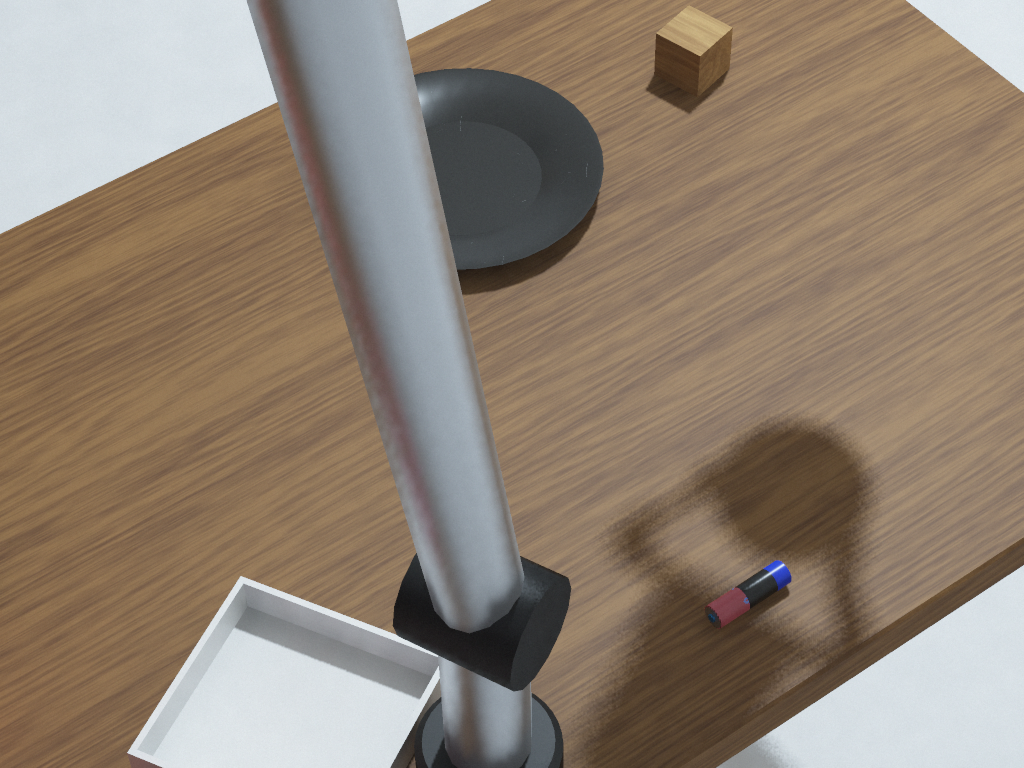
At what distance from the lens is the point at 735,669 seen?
1177 millimetres

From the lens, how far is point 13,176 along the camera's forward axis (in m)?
2.308

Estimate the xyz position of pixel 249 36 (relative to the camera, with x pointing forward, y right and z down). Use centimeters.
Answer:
(244.3, -28.9, -38.2)

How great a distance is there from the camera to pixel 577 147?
1.415 m

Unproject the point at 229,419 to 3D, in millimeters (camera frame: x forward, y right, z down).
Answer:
(1292, -164, 21)

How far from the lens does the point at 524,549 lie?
122.9 centimetres

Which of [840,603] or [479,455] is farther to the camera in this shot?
[840,603]

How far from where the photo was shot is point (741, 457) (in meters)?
1.268

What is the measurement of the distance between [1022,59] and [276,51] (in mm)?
1871

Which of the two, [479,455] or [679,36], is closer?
[479,455]

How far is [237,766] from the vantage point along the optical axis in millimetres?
1140

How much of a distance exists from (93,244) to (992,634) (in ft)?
3.021

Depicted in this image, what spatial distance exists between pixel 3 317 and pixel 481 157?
1.038 feet

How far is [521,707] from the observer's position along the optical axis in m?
1.061

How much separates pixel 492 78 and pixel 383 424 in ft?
2.120

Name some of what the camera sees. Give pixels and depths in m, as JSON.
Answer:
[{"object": "battery", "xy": [748, 594], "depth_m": 1.191}]

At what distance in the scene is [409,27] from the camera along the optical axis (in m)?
2.449

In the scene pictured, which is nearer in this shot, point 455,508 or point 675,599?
point 455,508
